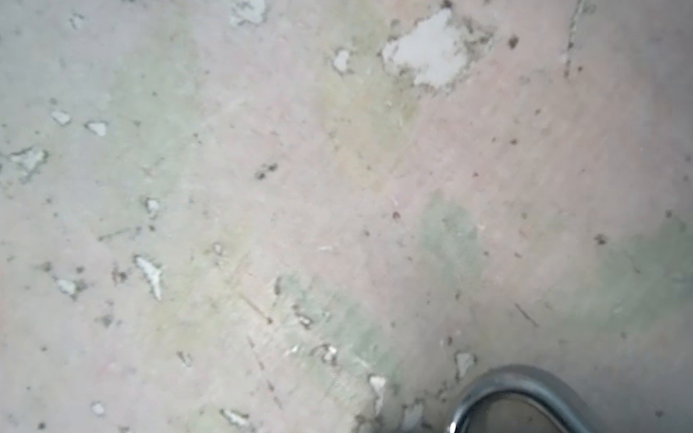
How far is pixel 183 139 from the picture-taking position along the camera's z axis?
0.116 metres

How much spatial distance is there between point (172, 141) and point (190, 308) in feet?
0.120

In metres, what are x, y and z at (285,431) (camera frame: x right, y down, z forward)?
(-0.013, 0.046, 0.108)

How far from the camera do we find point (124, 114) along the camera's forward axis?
0.122 metres

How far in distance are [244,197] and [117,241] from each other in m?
0.034

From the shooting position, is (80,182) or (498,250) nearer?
(498,250)

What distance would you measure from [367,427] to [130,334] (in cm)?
6.1

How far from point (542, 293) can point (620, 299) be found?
16 millimetres

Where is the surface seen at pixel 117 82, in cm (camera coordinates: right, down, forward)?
(-5.1, -2.9, 12.2)

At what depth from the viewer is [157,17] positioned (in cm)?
11.8

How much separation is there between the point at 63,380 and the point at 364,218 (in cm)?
8.4

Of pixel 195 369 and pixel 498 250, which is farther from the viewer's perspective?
pixel 195 369

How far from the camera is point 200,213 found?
4.53 inches

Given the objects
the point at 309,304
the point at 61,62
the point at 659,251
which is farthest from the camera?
the point at 61,62

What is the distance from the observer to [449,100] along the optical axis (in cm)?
9.6

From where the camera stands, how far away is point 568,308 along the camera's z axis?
87mm

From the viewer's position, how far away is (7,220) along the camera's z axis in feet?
0.434

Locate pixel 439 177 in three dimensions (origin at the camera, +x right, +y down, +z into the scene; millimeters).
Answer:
(21, -8, 96)

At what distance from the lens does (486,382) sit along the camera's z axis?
9.3 cm

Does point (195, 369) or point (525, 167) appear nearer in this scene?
point (525, 167)

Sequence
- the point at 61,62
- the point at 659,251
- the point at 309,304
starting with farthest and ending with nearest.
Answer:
the point at 61,62
the point at 309,304
the point at 659,251

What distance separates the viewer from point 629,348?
83mm
